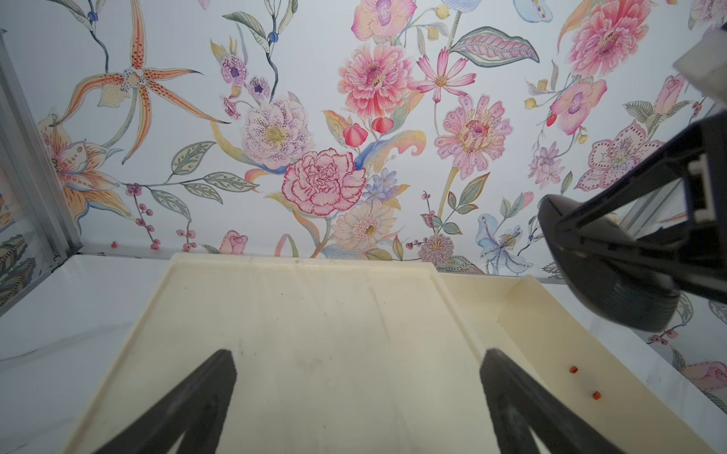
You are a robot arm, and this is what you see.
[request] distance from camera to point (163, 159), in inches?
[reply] 16.8 in.
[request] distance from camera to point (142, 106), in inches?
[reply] 15.2 in.
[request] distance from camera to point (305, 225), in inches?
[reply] 20.6 in.
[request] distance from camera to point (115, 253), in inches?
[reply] 18.6 in.
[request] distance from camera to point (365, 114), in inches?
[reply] 17.4 in.
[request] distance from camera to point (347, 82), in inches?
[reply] 16.3 in.
